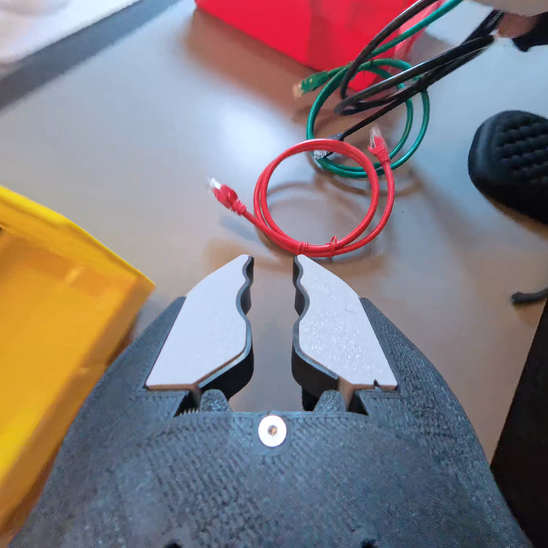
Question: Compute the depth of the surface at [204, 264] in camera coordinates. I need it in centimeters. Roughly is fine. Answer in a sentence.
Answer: The surface at [204, 264] sits 21 cm from the camera.

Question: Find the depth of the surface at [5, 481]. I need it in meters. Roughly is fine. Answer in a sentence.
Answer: The depth of the surface at [5, 481] is 0.12 m.

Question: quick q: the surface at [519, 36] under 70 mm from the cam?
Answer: no

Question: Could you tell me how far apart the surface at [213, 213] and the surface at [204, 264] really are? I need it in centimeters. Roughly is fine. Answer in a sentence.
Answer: Measured point to point, the surface at [213, 213] and the surface at [204, 264] are 5 cm apart.

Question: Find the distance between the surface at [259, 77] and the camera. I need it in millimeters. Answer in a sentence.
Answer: The z-distance from the camera to the surface at [259, 77] is 287 mm.

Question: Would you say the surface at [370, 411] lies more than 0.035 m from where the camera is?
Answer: yes

